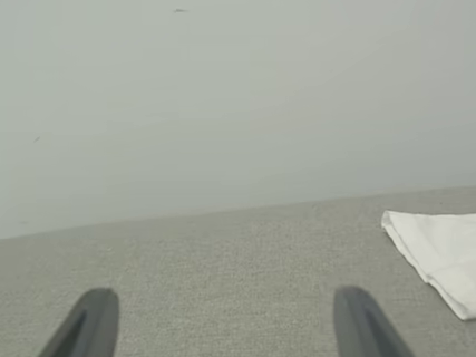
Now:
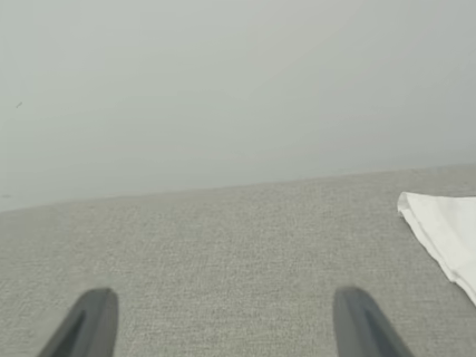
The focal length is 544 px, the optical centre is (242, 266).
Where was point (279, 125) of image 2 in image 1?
[276, 155]
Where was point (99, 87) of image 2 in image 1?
[112, 122]
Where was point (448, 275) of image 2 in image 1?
[423, 277]
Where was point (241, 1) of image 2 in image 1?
[241, 45]
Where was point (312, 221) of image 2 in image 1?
[308, 236]
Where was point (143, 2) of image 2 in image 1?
[153, 46]
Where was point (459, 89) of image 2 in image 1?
[438, 122]
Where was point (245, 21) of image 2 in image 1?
[245, 63]
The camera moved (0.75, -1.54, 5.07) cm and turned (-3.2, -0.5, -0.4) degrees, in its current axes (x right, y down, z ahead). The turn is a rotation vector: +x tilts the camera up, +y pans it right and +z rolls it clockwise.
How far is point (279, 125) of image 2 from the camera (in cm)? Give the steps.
In image 1: (276, 155)
Lens distortion: small
Without the rotation = (276, 155) rotated by (3.2, 0.5, 0.4) degrees = (282, 123)
Disparity in x = 282 - 279 = 3 px, too small to triangulate
Depth ≈ 60.5 cm
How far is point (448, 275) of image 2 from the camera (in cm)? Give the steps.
In image 1: (423, 277)
Lens distortion: small
Without the rotation = (423, 277) rotated by (3.2, 0.5, 0.4) degrees = (428, 248)
Disparity in y = 248 - 275 = -27 px
Pixels from centre = 248 - 266 = -18 px
Depth = (focal length × move down - pixels from centre × move ahead) / disparity = (544 × (-1.54) - (-18) × 5.07) / (-27) = (-837.76 - (-91.26)) / (-27) = -746.5 / (-27) = 27.6 cm
